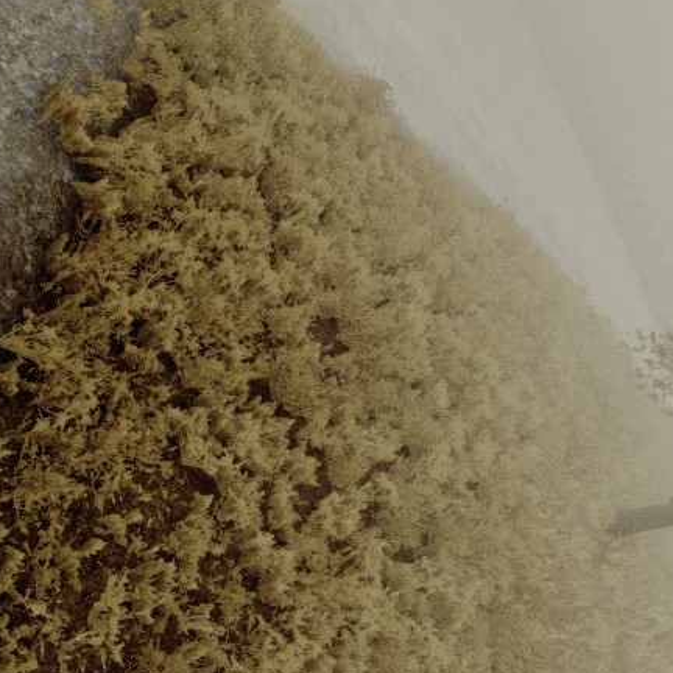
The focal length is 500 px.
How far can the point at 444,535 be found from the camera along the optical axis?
6.13 meters

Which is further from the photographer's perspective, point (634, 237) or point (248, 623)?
point (634, 237)

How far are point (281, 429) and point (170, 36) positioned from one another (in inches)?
201

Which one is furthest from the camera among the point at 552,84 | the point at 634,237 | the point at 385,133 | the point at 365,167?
the point at 552,84

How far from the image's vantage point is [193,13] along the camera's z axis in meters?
6.27

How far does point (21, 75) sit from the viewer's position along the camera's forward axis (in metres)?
3.80

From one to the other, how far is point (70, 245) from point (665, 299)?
112 feet

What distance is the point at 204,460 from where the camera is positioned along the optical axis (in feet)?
13.5

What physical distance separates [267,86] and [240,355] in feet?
15.8

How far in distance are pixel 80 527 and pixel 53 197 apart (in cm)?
266

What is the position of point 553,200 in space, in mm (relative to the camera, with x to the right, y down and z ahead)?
(9138, -5940, 22423)

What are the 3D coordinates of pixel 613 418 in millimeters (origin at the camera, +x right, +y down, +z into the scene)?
(6539, 1904, 13133)

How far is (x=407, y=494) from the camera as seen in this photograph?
572cm

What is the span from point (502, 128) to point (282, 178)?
17666mm

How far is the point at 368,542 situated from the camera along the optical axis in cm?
536

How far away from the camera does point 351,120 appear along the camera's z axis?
376 inches

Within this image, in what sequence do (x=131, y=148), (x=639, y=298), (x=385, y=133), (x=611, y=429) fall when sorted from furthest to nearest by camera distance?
(x=639, y=298) → (x=611, y=429) → (x=385, y=133) → (x=131, y=148)

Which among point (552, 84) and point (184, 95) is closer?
point (184, 95)

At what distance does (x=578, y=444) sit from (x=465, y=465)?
14.7 ft

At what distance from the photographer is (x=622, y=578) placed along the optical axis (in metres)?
9.07

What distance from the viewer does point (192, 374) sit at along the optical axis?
4.38 metres

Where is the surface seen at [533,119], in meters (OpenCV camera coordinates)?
(10.66, -12.09, 28.41)

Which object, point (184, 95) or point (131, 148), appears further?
point (184, 95)
